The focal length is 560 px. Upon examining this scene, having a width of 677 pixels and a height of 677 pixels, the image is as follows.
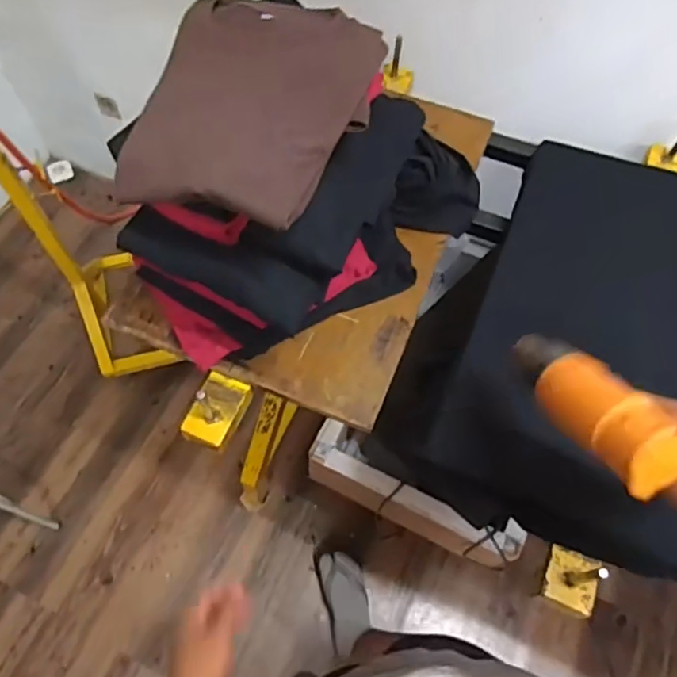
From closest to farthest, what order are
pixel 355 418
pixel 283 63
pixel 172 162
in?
pixel 172 162, pixel 283 63, pixel 355 418

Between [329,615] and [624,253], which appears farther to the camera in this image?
[329,615]

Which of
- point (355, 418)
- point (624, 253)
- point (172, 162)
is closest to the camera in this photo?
point (172, 162)

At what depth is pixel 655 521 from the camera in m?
0.630

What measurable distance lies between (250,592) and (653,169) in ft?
4.092

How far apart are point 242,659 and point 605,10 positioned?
1608 mm

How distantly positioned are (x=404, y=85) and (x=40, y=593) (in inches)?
56.68

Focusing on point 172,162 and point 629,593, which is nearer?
point 172,162

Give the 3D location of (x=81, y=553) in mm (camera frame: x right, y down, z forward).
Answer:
(-671, 561, 1394)

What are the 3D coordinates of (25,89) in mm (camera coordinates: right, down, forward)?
(-1052, -835, 1848)

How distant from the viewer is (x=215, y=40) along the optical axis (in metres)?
0.598

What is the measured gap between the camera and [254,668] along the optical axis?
4.320 ft

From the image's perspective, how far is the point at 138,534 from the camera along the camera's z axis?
1.432m

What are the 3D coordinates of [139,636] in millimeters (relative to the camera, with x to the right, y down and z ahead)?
(-494, 739, 1323)

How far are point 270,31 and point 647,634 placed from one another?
155.5 centimetres

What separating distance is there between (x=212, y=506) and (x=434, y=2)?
4.318 feet

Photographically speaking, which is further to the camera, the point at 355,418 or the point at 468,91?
the point at 468,91

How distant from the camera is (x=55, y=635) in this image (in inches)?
51.13

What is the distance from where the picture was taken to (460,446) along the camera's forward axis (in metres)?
0.711

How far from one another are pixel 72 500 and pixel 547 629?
1273mm

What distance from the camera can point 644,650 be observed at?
136.3 cm

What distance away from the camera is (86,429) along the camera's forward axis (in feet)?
5.135

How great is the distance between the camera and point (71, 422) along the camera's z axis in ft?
5.220
